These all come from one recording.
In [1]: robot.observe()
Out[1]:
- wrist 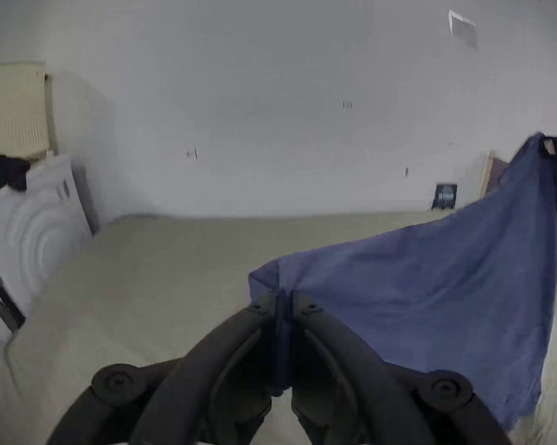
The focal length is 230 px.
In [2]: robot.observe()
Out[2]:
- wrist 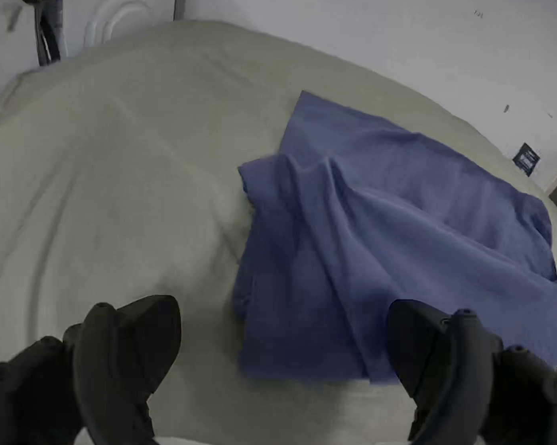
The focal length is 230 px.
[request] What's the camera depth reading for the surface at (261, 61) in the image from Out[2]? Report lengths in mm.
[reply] 369 millimetres
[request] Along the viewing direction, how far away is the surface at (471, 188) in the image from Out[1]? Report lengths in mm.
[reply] 1037 millimetres
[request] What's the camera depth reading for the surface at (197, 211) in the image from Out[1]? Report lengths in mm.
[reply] 1010 millimetres
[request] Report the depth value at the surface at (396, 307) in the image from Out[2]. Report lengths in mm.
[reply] 92 millimetres
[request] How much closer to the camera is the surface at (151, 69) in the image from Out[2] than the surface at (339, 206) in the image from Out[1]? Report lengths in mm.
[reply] 774 millimetres
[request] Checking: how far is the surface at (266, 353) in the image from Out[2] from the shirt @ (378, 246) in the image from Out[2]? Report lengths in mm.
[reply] 86 millimetres
